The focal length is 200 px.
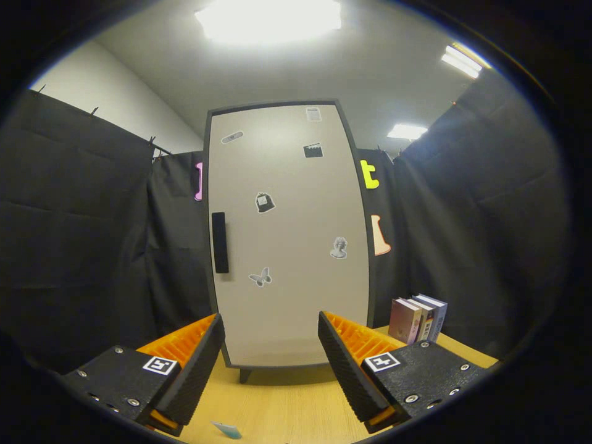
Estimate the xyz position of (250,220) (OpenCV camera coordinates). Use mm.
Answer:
(-95, -3, 423)

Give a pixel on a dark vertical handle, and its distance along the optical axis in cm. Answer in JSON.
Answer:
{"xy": [220, 242], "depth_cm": 39.1}

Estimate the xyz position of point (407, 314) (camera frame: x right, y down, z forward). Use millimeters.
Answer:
(368, 326, 510)

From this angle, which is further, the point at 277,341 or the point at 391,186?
the point at 391,186

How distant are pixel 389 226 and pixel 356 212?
934 mm

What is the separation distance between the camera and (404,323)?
20.45 inches

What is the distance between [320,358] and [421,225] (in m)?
1.037

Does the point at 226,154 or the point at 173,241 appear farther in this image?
the point at 173,241

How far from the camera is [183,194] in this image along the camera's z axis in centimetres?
112.0

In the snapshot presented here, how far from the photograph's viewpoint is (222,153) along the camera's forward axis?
0.442 meters

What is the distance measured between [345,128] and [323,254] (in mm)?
354

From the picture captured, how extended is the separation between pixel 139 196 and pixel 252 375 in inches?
50.66

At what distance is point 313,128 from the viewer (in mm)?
450

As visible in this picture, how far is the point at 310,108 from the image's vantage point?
45.7 centimetres

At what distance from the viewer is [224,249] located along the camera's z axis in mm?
389

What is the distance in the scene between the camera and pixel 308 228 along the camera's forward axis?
42.3 centimetres

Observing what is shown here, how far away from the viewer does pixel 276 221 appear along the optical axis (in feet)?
1.391

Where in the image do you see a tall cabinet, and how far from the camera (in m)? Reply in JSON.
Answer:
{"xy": [287, 234], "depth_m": 0.421}

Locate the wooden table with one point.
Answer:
(280, 401)
